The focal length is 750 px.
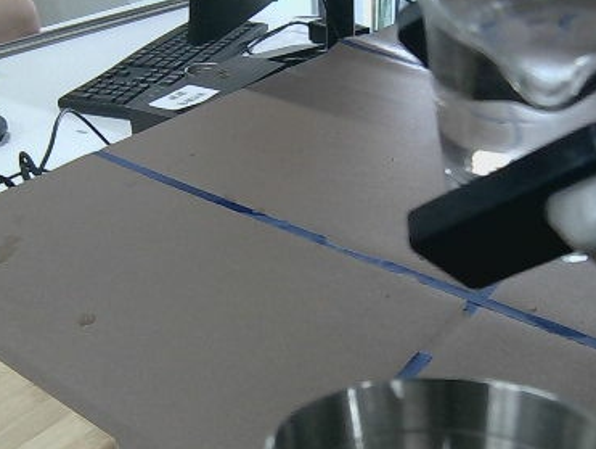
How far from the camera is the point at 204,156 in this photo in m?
0.713

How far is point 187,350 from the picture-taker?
0.471 metres

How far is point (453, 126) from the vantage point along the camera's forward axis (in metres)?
0.130

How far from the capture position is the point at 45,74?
3.991ft

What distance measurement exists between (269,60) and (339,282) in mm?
586

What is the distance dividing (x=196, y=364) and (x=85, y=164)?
0.307 m

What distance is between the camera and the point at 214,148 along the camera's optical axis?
72.6 centimetres

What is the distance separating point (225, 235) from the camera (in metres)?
0.589

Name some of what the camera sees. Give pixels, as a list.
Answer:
- beaker (577, 31)

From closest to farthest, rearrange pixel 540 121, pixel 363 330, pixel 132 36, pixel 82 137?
1. pixel 540 121
2. pixel 363 330
3. pixel 82 137
4. pixel 132 36

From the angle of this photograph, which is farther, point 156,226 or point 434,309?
point 156,226

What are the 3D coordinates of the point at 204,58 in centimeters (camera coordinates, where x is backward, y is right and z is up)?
(-121.6, -14.5, 25.9)

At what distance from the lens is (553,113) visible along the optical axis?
11.6 centimetres

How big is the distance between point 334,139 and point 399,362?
13.33 inches

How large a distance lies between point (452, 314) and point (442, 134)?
374 millimetres

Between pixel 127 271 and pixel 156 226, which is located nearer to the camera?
pixel 127 271

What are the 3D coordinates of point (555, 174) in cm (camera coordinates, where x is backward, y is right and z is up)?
(-11.4, 4.0, 0.8)

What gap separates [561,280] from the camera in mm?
523
